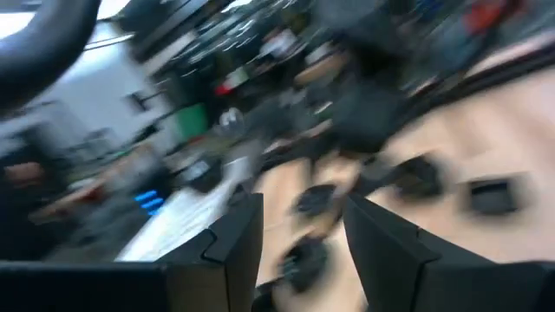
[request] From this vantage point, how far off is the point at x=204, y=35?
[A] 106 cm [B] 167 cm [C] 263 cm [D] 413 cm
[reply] D
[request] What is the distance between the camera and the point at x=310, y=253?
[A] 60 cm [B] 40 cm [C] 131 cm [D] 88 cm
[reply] B
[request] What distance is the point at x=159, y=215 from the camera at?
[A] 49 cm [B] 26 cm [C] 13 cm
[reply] A
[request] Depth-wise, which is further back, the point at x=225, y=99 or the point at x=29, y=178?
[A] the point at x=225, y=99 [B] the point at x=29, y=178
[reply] A
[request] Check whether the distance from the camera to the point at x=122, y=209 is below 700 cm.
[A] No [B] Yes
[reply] B
